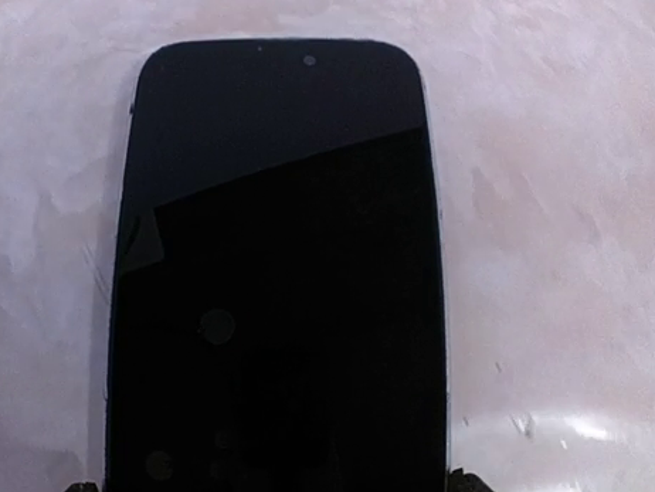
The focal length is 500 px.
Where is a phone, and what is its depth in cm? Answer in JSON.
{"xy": [278, 467], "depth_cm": 9.3}
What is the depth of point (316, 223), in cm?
10.6
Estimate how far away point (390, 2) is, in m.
0.13
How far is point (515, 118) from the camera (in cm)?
12.2
